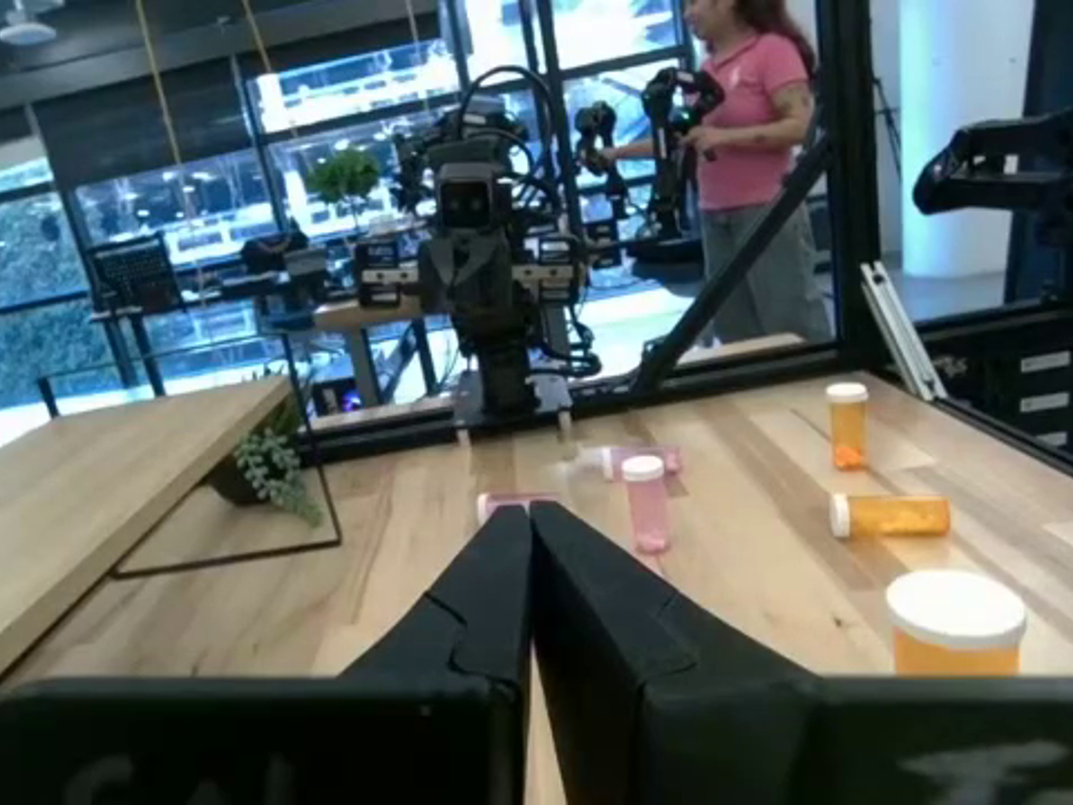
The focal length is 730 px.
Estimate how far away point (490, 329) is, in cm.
74.0
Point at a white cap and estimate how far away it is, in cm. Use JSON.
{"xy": [957, 611], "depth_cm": 27.3}
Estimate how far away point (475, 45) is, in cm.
374.0
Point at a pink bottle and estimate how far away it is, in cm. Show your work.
Pixel: (644, 470)
Opposite edges: (642, 456), (651, 552)
Span in the image = √((651 - 642)² + (552 - 456)²) = 96 px
Actual span ≈ 6.6 cm
Depth = focal length · actual span / span in the image = 730 · 6.6 / 96 = 50.2 cm
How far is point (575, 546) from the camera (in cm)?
8.8
